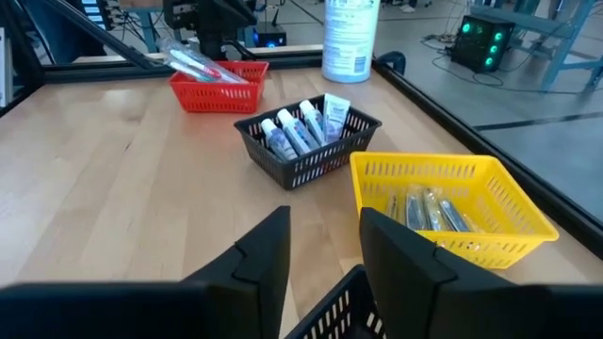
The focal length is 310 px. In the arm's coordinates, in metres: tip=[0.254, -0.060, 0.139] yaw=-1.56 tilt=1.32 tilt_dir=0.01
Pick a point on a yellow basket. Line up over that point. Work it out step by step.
Yellow basket: at (471, 247)
Going straight down, the gripper lands: below the picture
Gap right in the picture ≈ 0.127 m
Gap up in the picture ≈ 0.085 m
Picture right, in the arm's axes = (cos(yaw), sin(yaw)) = (cos(-1.56), sin(-1.56)) = (0.011, -1.000)
Picture up, in the arm's axes = (-sin(yaw), cos(yaw)) = (1.000, 0.011)
Move = gap right × picture right + gap up × picture up = 0.127 × (0.011, -1.000) + 0.085 × (1.000, 0.011) = (0.086, -0.126) m
Goal = tip + move = (0.254, -0.060) + (0.086, -0.126) = (0.340, -0.186) m
Distance to move = √(0.086² + (-0.126)²) = 0.153 m
Already lined up (within 0.02 m)? 0.153 ≥ 0.02, so no
